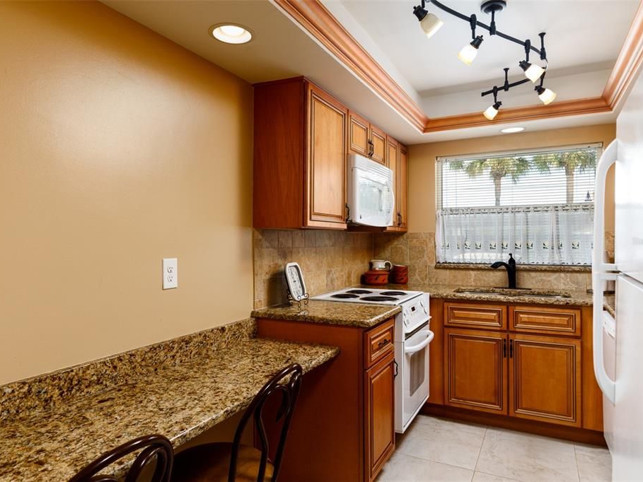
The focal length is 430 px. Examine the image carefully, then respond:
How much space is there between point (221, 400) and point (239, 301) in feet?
2.81

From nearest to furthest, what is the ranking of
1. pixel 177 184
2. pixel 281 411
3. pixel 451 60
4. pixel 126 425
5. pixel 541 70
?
pixel 126 425 → pixel 281 411 → pixel 177 184 → pixel 541 70 → pixel 451 60

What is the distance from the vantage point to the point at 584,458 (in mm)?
2646

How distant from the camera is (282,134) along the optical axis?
2.26 meters

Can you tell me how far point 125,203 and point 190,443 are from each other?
1.07 metres

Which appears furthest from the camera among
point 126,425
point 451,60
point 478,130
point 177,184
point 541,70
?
point 478,130

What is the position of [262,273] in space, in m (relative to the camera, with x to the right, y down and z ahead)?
(-0.34, 0.19, 2.40)

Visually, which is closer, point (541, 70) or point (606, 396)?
point (606, 396)

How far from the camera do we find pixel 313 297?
284 cm

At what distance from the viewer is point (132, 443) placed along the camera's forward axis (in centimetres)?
90

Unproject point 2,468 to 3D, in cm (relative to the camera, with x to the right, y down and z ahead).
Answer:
(-73, 52, 96)

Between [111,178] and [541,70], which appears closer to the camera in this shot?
[111,178]

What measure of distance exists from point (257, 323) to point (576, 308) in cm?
209

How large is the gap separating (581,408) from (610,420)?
29.9 inches

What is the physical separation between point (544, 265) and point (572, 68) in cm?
144

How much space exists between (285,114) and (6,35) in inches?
49.5

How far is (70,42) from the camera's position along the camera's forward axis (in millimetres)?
1406

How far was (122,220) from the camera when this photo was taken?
5.19 feet

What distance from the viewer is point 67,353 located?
140 cm

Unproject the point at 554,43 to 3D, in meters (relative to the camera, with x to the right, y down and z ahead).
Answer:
(1.42, -1.21, 2.64)

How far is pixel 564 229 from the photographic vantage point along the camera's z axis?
3.35 metres

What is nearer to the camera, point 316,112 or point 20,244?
point 20,244

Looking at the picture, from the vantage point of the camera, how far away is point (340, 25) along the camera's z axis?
1974 millimetres
